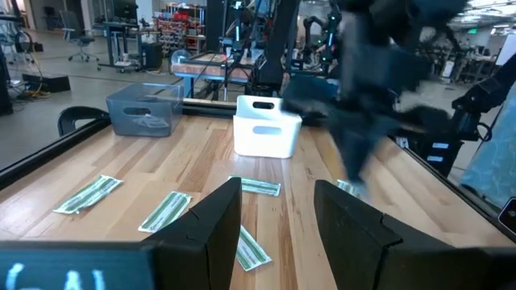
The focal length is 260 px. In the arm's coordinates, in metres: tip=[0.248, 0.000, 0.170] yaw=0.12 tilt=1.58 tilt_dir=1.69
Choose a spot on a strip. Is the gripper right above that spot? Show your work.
Strip: pixel (172, 205)
Spot straight below the gripper: below the image
Offset right in the image ≈ -0.122 m
Offset up in the image ≈ 0.227 m
Image right, in the arm's axes = (cos(yaw), sin(yaw)) = (cos(0.12), sin(0.12)) = (0.993, 0.120)
Image up, in the arm's axes = (-sin(yaw), cos(yaw)) = (-0.120, 0.993)
Move = offset right · image right + offset up · image up = -0.122 · (0.993, 0.120) + 0.227 · (-0.120, 0.993) = (-0.148, 0.211) m
New position = tip + move = (0.248, 0.000) + (-0.148, 0.211) = (0.100, 0.211) m
Length of the move = √((-0.148)² + 0.211²) = 0.258 m
Lined up (within 0.02 m)? 0.258 ≥ 0.02, so no
